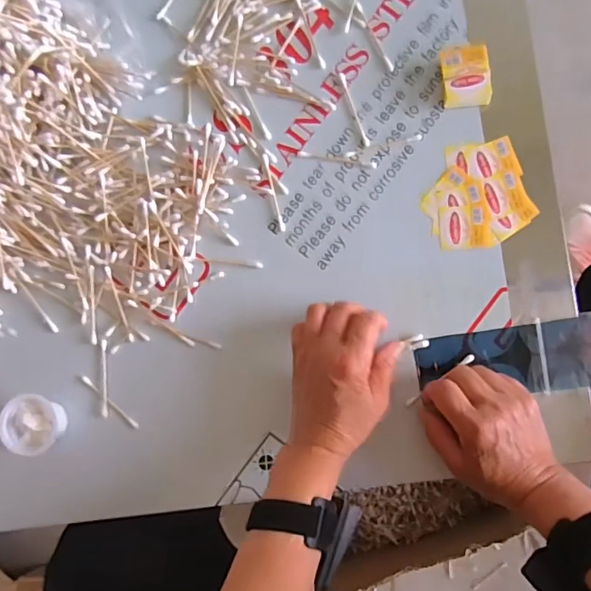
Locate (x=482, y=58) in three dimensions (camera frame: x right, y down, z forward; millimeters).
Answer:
(166, -208, 443)

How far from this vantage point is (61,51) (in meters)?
0.472

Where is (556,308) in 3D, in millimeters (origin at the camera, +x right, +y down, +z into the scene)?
(230, 11, 422)

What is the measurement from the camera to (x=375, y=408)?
0.403 m

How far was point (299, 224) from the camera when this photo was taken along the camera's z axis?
0.483 metres

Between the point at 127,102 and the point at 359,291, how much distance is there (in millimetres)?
283

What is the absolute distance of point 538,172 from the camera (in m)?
0.437

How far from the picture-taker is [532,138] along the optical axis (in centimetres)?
44.4

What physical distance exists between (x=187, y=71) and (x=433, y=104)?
0.233 metres

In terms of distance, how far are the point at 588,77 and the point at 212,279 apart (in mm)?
786

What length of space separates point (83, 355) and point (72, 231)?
11.8 cm

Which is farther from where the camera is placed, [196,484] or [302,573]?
[196,484]

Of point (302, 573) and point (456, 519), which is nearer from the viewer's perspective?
point (302, 573)

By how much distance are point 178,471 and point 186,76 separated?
0.369 meters

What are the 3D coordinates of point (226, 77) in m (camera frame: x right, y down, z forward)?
(-0.061, -0.202, 0.503)

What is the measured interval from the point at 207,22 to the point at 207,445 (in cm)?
39.7

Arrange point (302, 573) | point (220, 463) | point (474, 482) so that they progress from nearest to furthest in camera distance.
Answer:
point (302, 573), point (474, 482), point (220, 463)

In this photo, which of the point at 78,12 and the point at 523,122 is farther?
the point at 78,12

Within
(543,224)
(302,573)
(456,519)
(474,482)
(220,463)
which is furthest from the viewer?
(456,519)

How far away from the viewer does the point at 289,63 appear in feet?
1.638

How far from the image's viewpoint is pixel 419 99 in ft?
1.539

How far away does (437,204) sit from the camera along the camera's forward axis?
0.454 meters

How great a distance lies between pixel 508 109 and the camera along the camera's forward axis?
452mm
